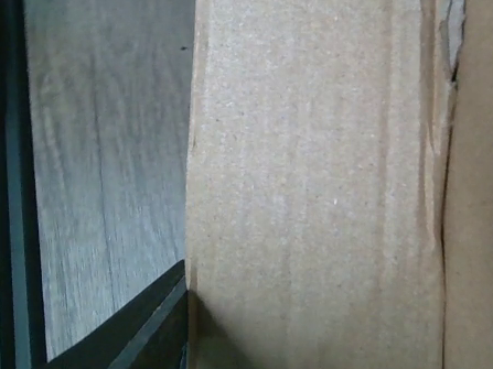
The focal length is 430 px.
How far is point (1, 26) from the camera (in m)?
0.321
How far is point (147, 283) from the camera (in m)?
0.249
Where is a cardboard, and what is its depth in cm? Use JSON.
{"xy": [330, 2], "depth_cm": 7.8}
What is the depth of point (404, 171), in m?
0.074
